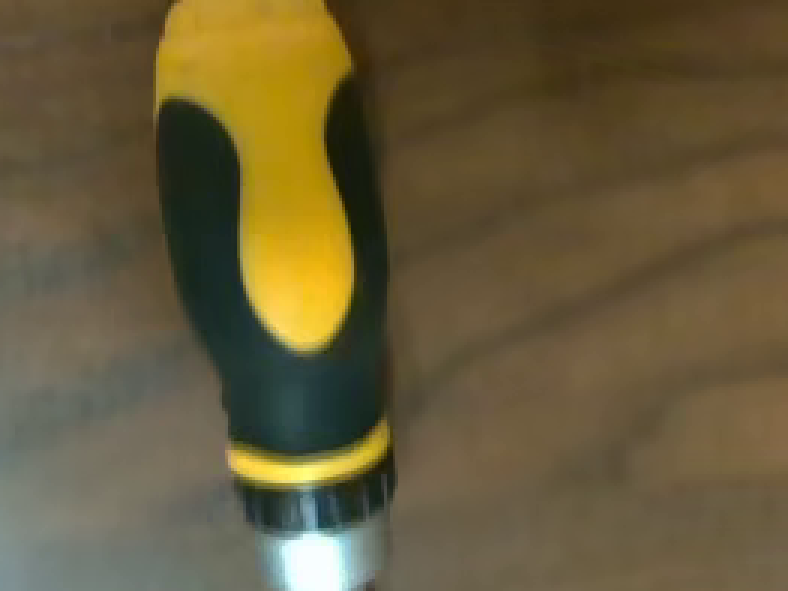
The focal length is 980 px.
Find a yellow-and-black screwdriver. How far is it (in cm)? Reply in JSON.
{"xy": [265, 166], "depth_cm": 11.9}
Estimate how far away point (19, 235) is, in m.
0.146
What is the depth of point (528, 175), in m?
0.154
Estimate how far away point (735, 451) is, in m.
0.170
